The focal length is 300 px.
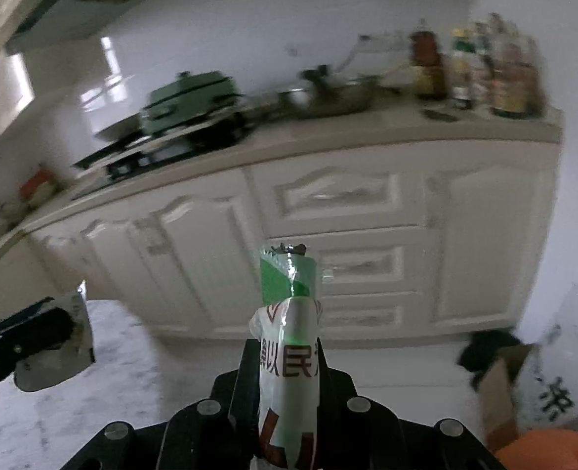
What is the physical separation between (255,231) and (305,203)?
0.504ft

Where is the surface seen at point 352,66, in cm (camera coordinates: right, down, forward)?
(22.3, -59.6, 93.9)

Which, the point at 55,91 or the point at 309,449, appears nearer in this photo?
the point at 309,449

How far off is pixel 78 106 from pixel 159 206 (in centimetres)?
99.8

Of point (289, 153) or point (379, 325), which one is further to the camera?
point (379, 325)

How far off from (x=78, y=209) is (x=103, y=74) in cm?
72.3

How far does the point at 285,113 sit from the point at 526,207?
72.6 cm

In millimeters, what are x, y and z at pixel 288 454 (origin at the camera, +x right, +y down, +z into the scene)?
(0, 51, 58)

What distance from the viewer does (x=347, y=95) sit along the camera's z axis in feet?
2.298

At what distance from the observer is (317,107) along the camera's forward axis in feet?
2.417

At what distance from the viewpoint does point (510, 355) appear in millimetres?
609

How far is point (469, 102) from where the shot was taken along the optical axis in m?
0.614

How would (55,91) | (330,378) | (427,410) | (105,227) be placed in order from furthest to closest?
1. (55,91)
2. (105,227)
3. (427,410)
4. (330,378)

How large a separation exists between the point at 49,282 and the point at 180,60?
1119 millimetres

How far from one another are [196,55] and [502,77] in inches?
40.28

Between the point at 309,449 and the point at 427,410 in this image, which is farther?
the point at 427,410

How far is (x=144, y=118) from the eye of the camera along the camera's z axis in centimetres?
74.7

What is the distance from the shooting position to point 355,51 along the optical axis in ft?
2.970

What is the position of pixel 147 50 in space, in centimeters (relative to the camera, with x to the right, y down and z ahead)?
(-56.8, -78.7, 100.2)

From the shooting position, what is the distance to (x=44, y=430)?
0.218 meters

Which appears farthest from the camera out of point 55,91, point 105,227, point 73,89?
point 73,89

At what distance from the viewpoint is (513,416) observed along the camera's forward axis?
468 mm

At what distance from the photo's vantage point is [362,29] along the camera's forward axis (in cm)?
85.5
